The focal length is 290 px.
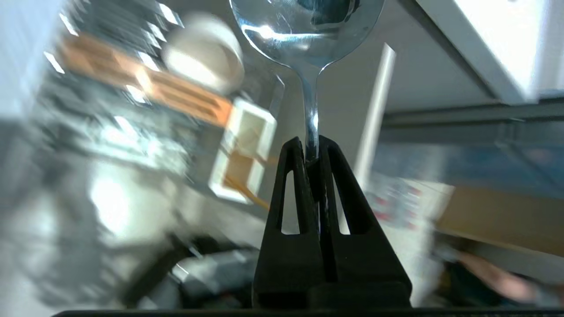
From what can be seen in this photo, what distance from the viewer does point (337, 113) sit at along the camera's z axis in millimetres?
443

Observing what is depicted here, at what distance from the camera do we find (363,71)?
422 mm
